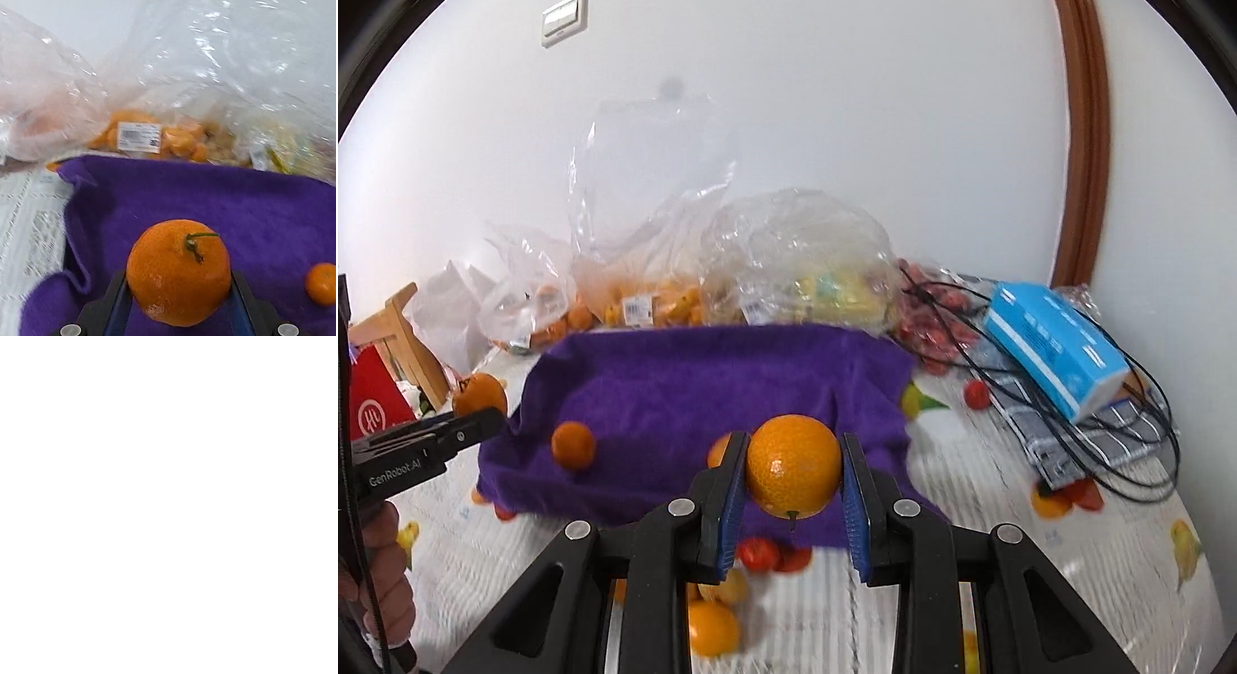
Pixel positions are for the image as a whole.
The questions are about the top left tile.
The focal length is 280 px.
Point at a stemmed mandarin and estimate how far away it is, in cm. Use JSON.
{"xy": [179, 272], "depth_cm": 9.2}
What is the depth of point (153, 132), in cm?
34.8
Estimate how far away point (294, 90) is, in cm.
27.3
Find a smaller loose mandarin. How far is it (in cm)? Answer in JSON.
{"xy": [326, 284], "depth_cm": 22.2}
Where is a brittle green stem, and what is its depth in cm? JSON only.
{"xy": [190, 242], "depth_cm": 9.7}
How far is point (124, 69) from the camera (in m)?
0.24
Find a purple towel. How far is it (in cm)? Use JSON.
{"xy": [228, 205], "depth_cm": 32.1}
